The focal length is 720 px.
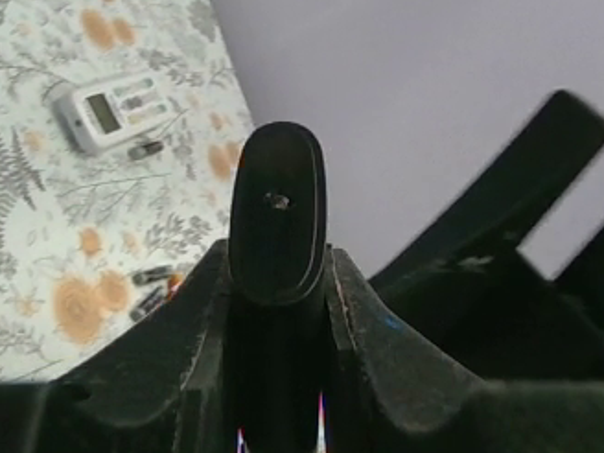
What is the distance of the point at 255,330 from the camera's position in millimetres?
102

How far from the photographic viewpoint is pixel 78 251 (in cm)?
49.9

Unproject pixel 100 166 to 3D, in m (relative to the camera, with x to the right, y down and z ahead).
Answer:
(-0.155, -0.046, 0.552)

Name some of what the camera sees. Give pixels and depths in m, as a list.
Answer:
- white remote [116, 115]: 0.557 m
- remote control [277, 214]: 0.106 m

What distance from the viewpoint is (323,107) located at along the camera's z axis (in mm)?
848

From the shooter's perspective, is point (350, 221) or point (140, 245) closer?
point (140, 245)

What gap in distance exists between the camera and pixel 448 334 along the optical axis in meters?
0.231

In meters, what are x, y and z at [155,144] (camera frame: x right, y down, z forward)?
(-0.126, -0.071, 0.618)

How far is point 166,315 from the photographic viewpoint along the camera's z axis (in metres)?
0.102

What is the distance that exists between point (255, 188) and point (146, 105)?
1.687 ft

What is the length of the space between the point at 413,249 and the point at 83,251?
345 millimetres

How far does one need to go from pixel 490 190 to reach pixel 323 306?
125 millimetres

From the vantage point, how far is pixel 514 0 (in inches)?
29.80

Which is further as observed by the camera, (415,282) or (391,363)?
(415,282)

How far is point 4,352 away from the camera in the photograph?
414mm

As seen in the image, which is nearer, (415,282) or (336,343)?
(336,343)

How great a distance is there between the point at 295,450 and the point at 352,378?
4.1cm

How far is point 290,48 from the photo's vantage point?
2.822 feet
